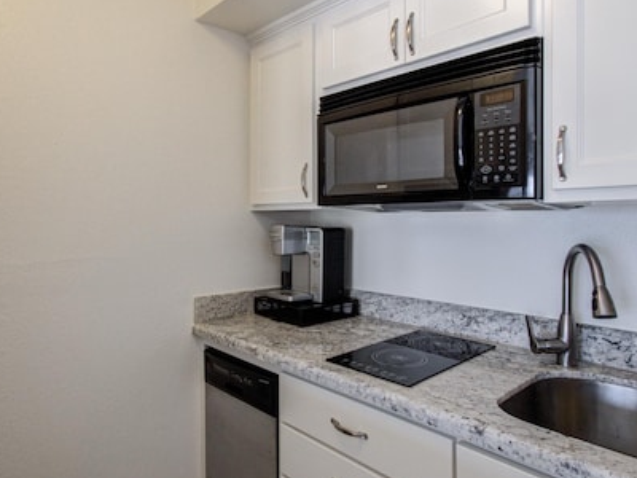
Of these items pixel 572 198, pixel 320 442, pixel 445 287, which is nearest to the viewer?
pixel 572 198

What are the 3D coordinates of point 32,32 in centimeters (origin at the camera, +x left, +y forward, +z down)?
(97, 144, -70)

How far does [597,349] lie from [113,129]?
5.94 ft

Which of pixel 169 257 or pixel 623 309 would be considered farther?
pixel 169 257

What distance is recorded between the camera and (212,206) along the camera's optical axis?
1949mm

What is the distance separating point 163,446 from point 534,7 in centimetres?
201

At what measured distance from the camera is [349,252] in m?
2.10

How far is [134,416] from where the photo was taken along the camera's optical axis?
5.70 ft

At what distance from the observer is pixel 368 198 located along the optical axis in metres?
1.55

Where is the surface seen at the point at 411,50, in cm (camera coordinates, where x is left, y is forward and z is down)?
(-30, 140, -61)

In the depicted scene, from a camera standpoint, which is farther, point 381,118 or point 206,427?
point 206,427

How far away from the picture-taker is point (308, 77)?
5.82 ft

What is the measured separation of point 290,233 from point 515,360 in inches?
40.4

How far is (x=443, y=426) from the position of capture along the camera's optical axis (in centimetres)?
106

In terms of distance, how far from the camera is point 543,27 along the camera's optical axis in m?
1.15

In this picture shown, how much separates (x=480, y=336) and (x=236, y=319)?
1.02 m

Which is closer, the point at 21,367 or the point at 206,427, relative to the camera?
the point at 21,367

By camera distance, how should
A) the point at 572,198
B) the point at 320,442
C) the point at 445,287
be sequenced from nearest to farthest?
1. the point at 572,198
2. the point at 320,442
3. the point at 445,287

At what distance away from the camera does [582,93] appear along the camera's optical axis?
1095 mm

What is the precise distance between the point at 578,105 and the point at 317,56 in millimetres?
990

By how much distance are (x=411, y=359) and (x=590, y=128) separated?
2.73 ft

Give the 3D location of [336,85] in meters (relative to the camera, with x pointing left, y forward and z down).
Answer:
(-0.07, 1.66, -0.59)

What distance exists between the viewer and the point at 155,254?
1779 mm
